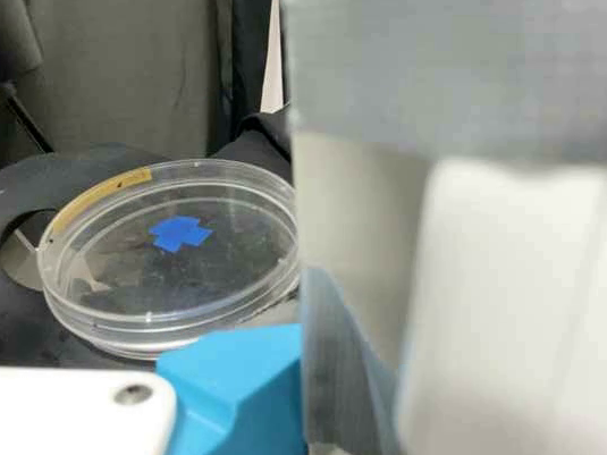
Compute the depth of the spot at (x=58, y=48) in camera coordinates.
Options: 0.771 meters | 1.347 meters
0.771 meters
From the camera, how far is the spot at (x=78, y=267)?
Options: 0.186 meters | 0.102 meters | 0.339 meters | 0.056 meters
0.186 meters
Camera distance of the spot at (x=150, y=221)?
Options: 0.207 meters | 0.380 meters | 0.112 meters | 0.061 meters
0.207 meters
